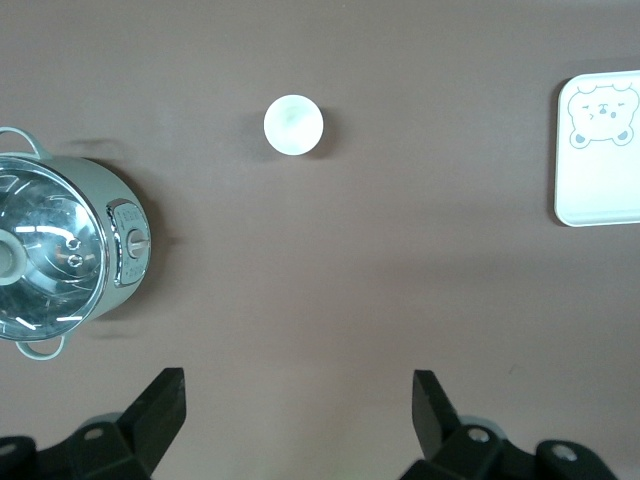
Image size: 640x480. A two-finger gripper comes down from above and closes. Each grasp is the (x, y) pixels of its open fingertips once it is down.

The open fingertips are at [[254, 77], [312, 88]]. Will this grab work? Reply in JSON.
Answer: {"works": false, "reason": "misses"}

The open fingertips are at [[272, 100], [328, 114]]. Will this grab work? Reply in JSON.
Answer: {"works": true}

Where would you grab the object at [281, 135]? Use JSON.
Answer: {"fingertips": [[272, 149], [321, 109]]}

